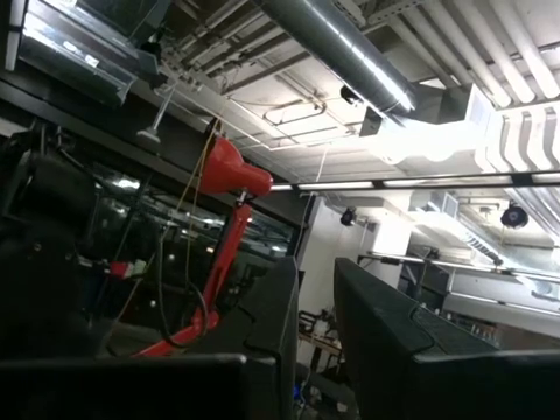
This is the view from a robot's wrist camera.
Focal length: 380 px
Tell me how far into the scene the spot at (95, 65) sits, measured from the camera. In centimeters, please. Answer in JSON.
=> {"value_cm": 378.9}
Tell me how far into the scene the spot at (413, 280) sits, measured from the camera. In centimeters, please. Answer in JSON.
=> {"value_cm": 553.8}
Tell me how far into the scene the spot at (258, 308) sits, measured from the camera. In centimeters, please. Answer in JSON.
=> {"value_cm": 7.3}
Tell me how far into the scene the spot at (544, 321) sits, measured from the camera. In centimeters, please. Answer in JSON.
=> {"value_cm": 473.9}
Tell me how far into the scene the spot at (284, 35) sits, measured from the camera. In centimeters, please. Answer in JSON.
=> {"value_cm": 298.2}
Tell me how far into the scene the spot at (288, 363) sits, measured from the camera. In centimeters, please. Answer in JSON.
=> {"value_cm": 6.9}
